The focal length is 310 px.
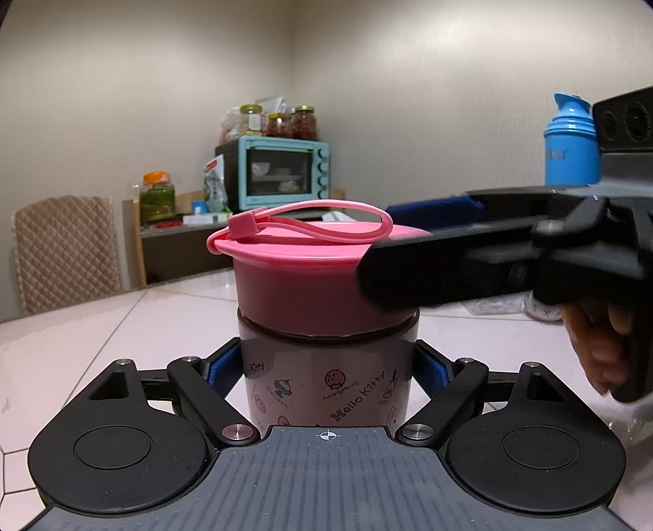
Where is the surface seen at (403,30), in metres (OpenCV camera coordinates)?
(0.302, -0.955, 0.931)

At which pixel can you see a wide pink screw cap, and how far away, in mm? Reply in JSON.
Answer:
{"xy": [302, 286], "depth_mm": 87}

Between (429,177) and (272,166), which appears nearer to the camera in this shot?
(429,177)

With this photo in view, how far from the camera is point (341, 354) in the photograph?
0.093 metres

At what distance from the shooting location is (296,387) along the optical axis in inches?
3.86

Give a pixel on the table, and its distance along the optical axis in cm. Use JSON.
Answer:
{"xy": [123, 327], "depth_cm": 33.0}

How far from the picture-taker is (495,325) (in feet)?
1.140

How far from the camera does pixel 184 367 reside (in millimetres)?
89

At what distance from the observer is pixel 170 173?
44.00 inches

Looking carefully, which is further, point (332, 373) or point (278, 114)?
point (278, 114)

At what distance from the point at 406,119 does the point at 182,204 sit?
3.174 feet

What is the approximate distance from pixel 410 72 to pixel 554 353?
1.102m

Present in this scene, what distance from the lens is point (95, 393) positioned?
2.66 inches

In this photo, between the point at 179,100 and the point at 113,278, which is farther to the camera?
the point at 179,100

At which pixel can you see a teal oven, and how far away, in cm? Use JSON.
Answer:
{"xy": [282, 172], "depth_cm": 122.5}

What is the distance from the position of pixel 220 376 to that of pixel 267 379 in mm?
17

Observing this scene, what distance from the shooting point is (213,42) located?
1073 millimetres

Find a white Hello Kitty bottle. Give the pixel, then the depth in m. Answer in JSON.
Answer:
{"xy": [327, 384], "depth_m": 0.096}

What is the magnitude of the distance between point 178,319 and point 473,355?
357mm

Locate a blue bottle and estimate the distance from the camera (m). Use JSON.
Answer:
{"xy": [571, 143], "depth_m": 0.324}

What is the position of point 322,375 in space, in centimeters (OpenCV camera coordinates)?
(-0.2, 3.4, 9.5)

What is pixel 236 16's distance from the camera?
109.6 centimetres
